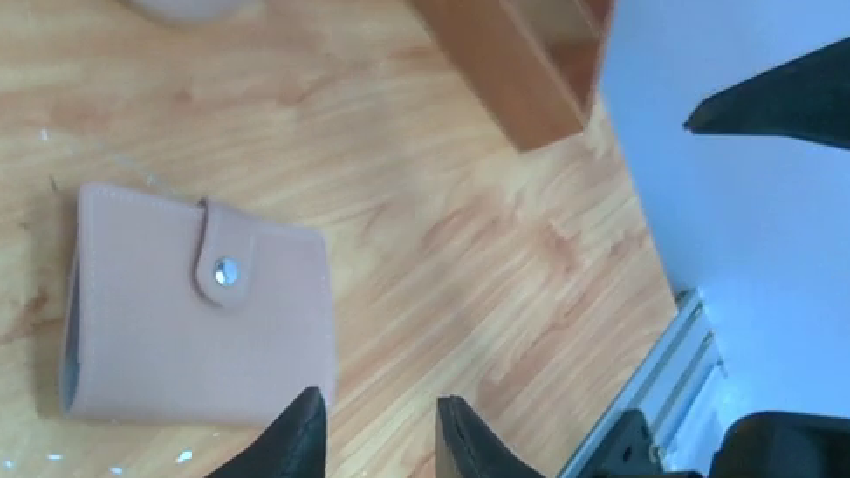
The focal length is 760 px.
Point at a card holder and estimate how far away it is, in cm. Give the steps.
Location: (201, 288)
Edge pixels: (193, 421), (215, 202)
Size in the image = √((215 − 193)² + (421 − 202)²) = 220 px
Actual size ≈ 7.7 cm
Distance = focal length × actual size / size in the image = 760 × 7.7 / 220 = 26.6 cm
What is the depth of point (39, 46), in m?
0.256
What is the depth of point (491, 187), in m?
0.458
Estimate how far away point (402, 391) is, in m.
0.361
